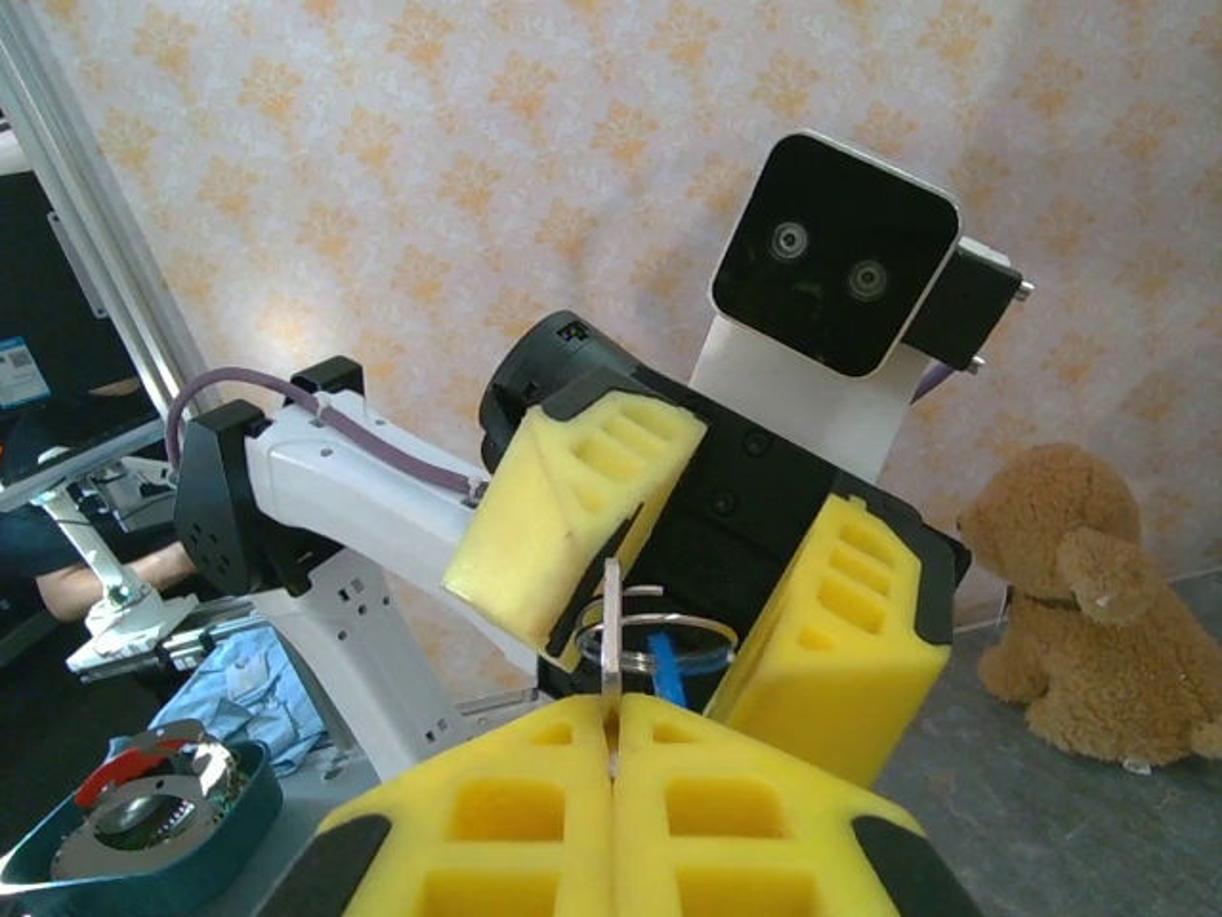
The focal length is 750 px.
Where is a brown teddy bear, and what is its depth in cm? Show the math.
Location: (1114, 667)
Opposite edges: (1070, 445), (1114, 759)
Apparent span = √((1114 - 1070)² + (759 - 445)²) = 317 px
Physical span ≈ 22.6 cm
Distance = focal length × physical span / apparent span = 750 × 22.6 / 317 = 53.5 cm
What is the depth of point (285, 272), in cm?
69.7
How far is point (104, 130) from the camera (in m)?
0.663
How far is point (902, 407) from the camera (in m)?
0.178
